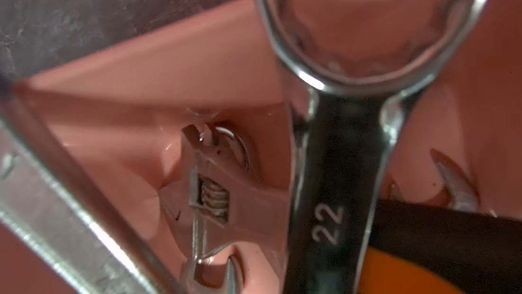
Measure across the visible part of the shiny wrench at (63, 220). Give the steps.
True span ≈ 2.2 cm
Opposite edges: (33, 252), (96, 186)
Span in the image = √((96 − 33)² + (252 − 186)²) = 91 px
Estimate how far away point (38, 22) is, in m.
0.170
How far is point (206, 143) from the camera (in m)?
0.118
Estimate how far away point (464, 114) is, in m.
0.123
